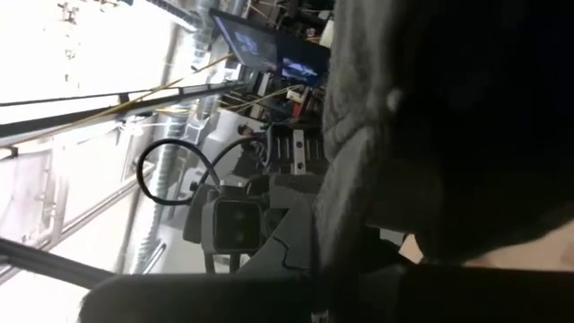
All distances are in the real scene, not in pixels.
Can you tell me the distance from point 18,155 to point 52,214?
0.76 metres

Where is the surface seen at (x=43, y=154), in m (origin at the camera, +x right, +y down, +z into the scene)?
(-2.214, -0.078, 2.647)

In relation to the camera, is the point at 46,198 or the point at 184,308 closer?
the point at 184,308

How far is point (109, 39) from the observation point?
9.166ft

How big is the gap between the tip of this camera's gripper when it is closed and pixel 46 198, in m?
3.58

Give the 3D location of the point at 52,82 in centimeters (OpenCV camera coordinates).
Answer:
(-194.7, -68.1, 241.8)

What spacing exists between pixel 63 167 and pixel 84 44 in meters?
1.19

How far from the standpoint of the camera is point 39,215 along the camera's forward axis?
278.5 centimetres

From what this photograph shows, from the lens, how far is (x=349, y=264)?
0.07m

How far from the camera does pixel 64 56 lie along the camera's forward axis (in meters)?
2.44

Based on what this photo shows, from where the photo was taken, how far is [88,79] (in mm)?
2738

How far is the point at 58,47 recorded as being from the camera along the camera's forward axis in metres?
2.35

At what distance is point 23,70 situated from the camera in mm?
2181

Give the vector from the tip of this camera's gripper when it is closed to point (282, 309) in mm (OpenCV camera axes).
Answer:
(-11, 0, -73)

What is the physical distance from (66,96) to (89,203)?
4.628 feet

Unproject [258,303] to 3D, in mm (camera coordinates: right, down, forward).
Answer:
(-3, 17, 36)

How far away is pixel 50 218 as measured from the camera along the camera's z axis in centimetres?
290.3

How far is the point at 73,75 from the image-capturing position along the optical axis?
8.470ft

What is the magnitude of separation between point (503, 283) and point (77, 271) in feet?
2.89

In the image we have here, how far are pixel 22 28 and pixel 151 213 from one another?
3036 millimetres

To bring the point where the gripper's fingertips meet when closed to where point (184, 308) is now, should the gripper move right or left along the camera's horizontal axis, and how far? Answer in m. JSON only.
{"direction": "left", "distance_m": 0.023}

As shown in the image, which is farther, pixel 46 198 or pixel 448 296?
pixel 46 198

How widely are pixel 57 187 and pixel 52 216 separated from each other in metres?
0.33

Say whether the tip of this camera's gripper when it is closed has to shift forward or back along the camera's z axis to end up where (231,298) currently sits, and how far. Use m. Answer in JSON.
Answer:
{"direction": "back", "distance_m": 0.074}
